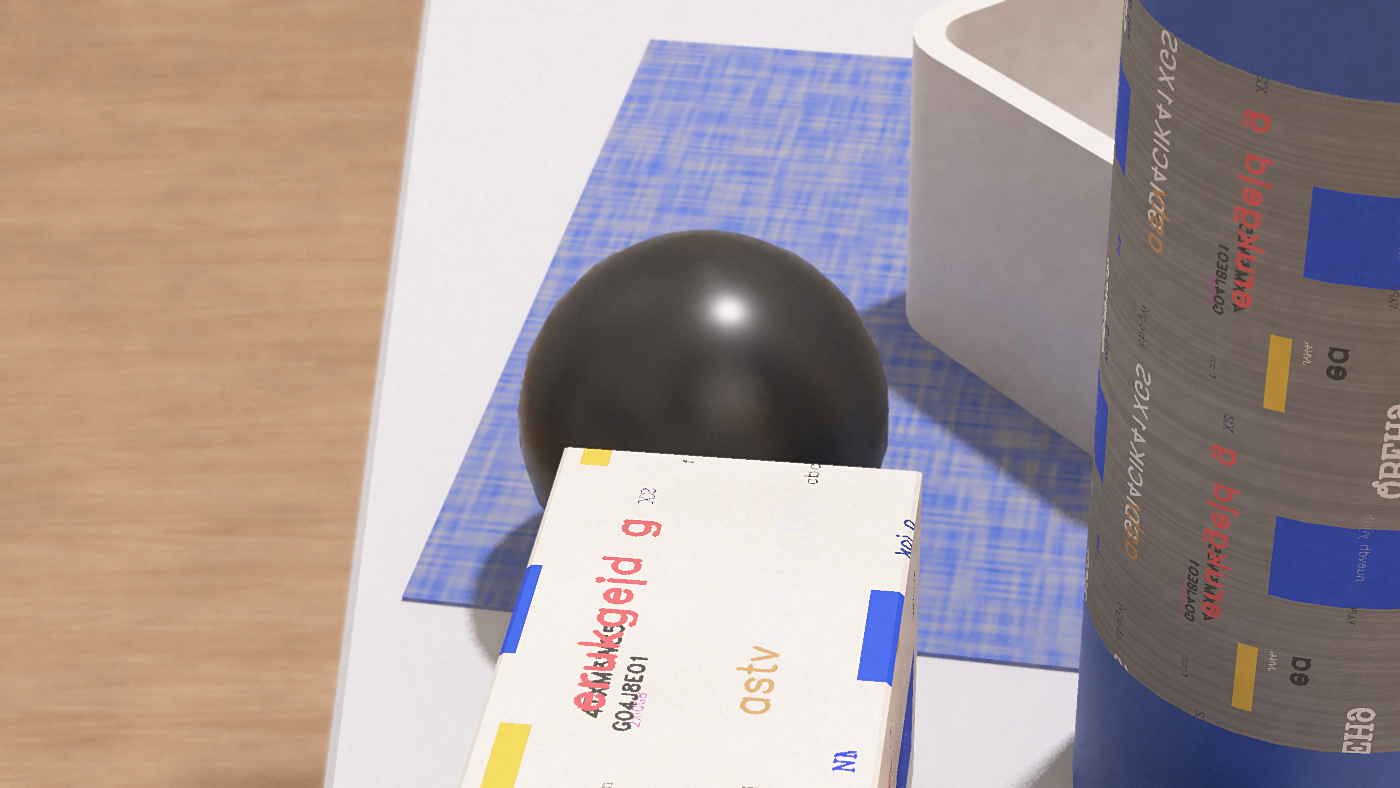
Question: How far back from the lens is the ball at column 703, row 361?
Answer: Approximately 50.8 cm.

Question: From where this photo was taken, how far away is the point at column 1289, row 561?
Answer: Approximately 43.4 cm.

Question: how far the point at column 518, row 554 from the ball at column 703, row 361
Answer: Approximately 7.3 cm.

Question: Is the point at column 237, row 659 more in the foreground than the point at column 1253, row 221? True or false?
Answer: False.

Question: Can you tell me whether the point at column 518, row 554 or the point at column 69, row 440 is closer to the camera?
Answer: The point at column 518, row 554.

